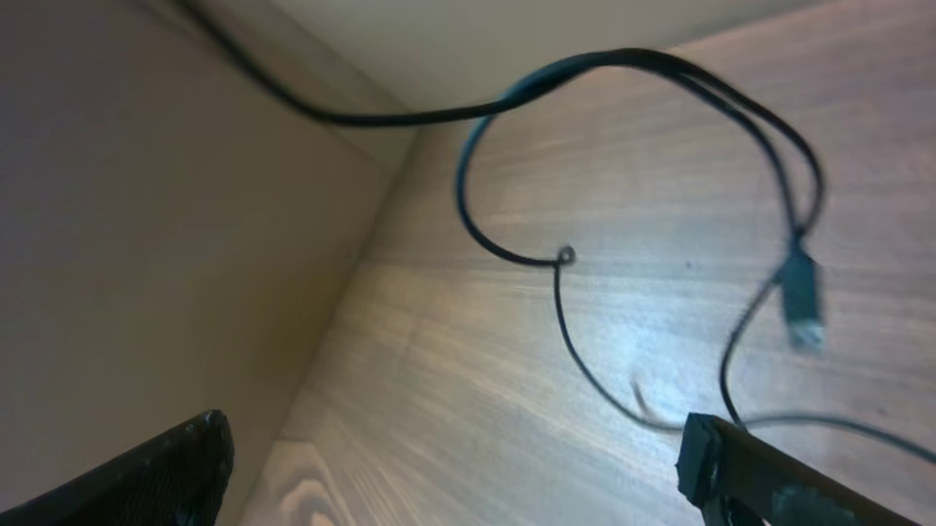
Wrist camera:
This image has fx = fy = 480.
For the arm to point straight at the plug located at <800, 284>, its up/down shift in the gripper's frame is 6.3cm down.
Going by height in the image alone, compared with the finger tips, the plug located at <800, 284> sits higher.
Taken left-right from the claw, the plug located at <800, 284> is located 20.9cm right.
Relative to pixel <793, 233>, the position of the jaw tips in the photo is lower.
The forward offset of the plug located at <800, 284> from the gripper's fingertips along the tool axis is 19.1cm.
